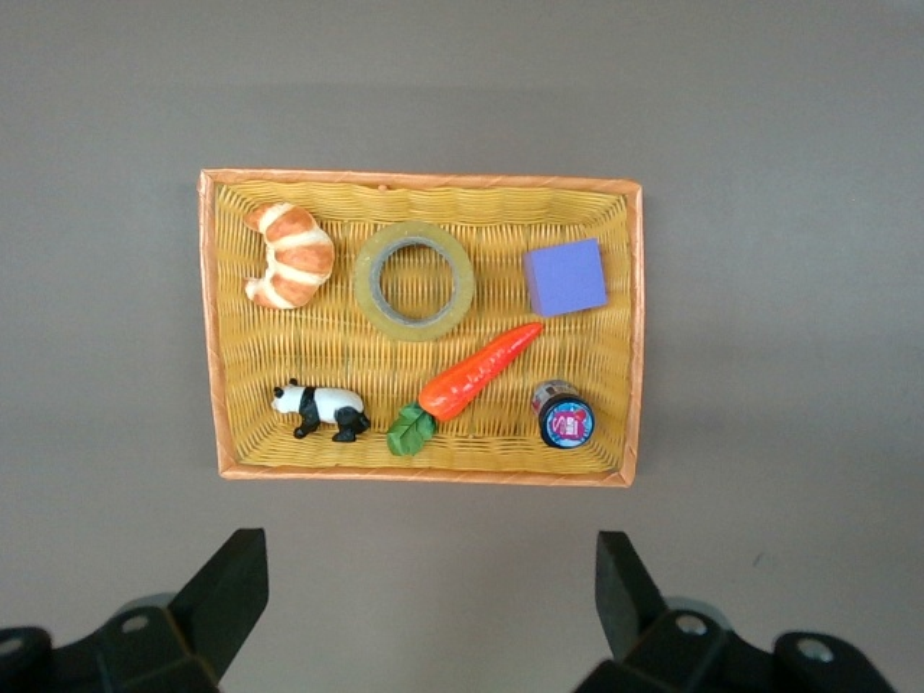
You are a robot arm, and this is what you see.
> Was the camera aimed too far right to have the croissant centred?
yes
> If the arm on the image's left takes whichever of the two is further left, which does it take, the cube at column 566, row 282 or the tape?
the tape
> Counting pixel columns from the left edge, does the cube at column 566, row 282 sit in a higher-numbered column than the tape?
yes
